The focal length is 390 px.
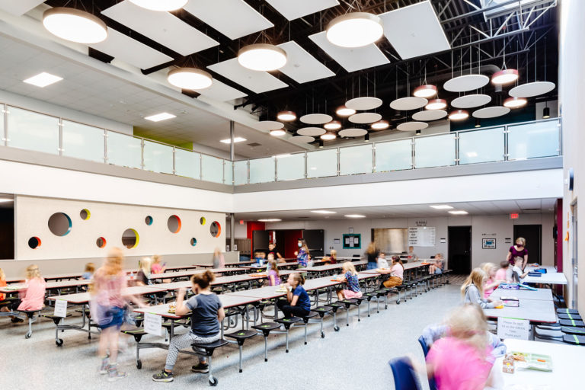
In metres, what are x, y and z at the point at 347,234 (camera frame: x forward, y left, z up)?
(20.75, -2.97, -2.15)

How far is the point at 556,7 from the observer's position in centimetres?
1010

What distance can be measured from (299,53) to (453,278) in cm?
1156

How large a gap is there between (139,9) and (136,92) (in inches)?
181

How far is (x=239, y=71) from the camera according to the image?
36.5ft

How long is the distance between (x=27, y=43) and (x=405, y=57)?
922 cm

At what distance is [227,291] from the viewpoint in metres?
10.9

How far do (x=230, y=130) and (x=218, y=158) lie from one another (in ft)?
5.11

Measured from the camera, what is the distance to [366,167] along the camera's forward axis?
12289 millimetres

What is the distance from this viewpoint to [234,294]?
6.79 metres

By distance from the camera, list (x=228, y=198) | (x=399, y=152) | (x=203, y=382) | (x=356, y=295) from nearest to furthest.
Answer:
(x=203, y=382) → (x=356, y=295) → (x=399, y=152) → (x=228, y=198)

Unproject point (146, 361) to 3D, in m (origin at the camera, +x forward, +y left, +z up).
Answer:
(5.42, 2.05, -2.33)

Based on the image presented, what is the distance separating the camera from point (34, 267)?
7035mm

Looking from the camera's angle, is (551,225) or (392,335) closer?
(392,335)

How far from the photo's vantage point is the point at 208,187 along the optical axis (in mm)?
14180

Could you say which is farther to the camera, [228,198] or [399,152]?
[228,198]

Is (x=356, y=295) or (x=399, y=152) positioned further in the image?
(x=399, y=152)

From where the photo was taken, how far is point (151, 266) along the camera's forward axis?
10.4 meters

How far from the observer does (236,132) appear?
16922 millimetres

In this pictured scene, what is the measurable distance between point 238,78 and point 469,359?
10.6 m

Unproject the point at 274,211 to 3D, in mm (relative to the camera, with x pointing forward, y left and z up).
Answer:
(14234, 659, -603)

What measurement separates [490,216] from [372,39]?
1254 cm

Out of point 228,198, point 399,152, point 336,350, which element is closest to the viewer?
point 336,350
